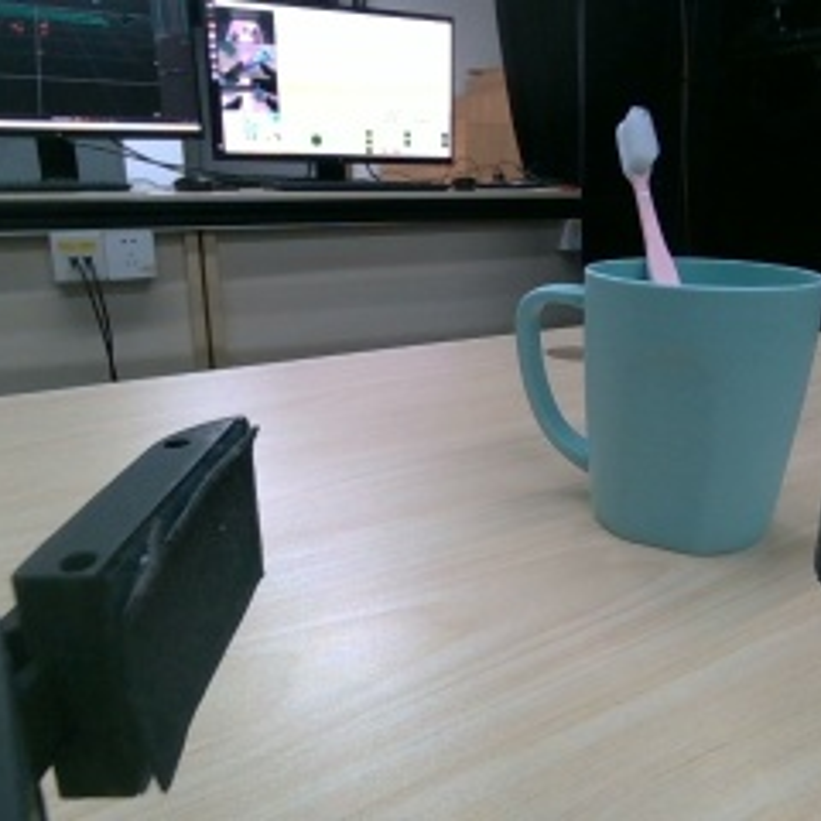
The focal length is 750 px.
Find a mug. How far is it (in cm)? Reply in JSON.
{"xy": [689, 401], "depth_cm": 25.5}
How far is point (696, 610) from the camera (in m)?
0.244
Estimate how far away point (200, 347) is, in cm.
147.2
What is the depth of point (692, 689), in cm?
20.6
